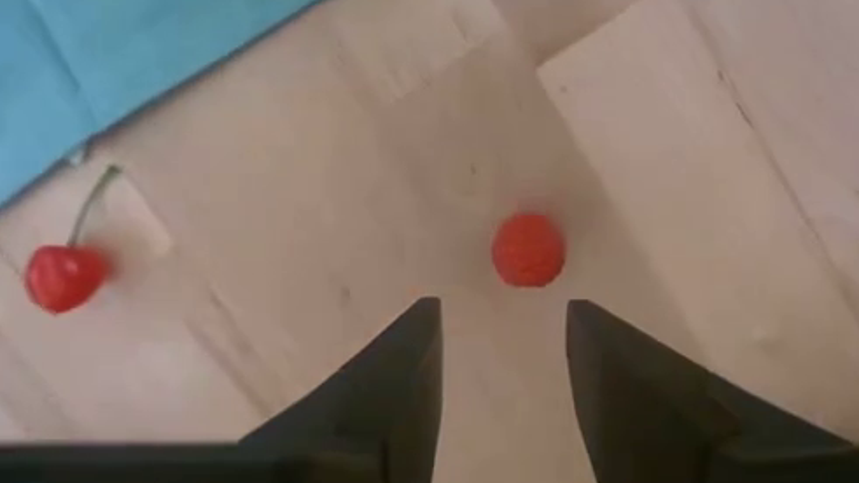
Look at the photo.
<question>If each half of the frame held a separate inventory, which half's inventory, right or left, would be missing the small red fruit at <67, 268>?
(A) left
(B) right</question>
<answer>B</answer>
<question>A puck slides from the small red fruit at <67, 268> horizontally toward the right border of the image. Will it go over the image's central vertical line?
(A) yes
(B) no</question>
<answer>A</answer>
